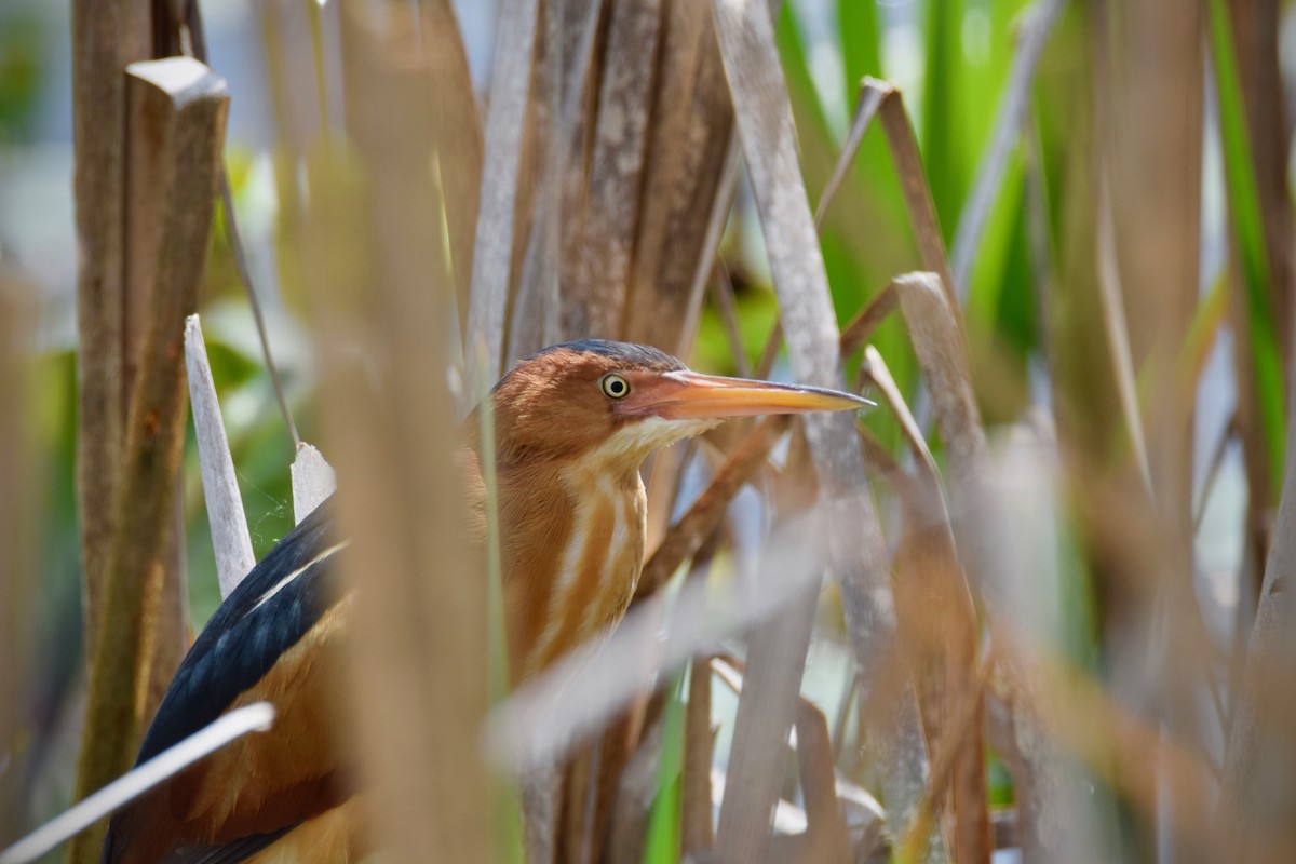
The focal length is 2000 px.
Q: Give the depth of the dry reed stalk at (132, 358) relative to the camera. Use mm.
A: 446 millimeters.
